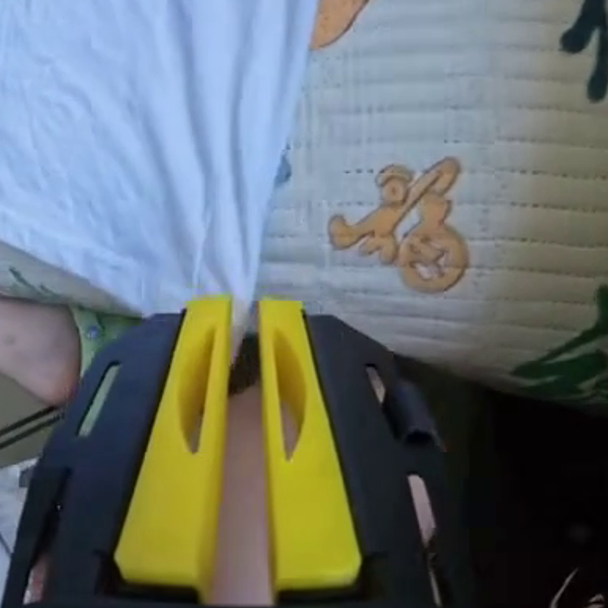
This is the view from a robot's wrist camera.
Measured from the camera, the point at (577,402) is 22.6 cm away.
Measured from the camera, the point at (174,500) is 6.6 cm away.
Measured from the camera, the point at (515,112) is 17.5 cm away.
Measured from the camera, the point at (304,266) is 21.5 cm away.
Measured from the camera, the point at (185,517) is 6.3 cm away.
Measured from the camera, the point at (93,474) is 6.7 cm away.
